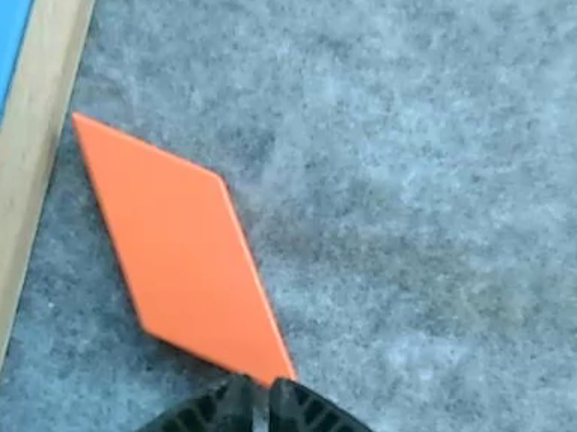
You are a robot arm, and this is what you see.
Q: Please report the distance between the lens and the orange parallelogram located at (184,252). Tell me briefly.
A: The orange parallelogram located at (184,252) sits about 13.5 centimetres away.
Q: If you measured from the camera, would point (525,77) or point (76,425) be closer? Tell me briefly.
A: It looks like point (76,425) is nearer.
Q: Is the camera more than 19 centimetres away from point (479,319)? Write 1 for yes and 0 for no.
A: 0
